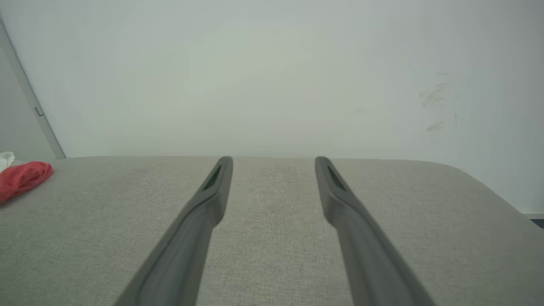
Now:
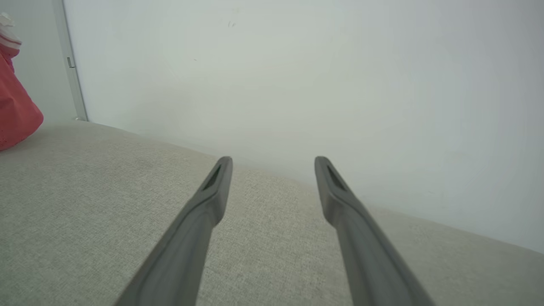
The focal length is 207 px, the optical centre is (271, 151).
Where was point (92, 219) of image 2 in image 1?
[125, 204]
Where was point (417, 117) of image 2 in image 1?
[327, 93]
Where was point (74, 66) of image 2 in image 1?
[42, 114]
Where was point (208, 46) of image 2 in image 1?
[162, 73]
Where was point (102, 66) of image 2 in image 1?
[70, 109]
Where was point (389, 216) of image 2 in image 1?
[313, 161]
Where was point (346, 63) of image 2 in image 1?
[269, 66]
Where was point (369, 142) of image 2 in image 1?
[301, 118]
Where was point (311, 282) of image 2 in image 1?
[261, 198]
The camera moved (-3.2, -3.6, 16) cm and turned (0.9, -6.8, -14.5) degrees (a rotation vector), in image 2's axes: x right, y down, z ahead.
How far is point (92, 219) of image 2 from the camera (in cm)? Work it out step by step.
In image 1: (125, 204)
Lens distortion: too large to triangulate
Depth ≈ 20.9 cm
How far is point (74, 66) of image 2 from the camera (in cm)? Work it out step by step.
In image 1: (42, 114)
Lens distortion: too large to triangulate
Depth ≈ 73.2 cm
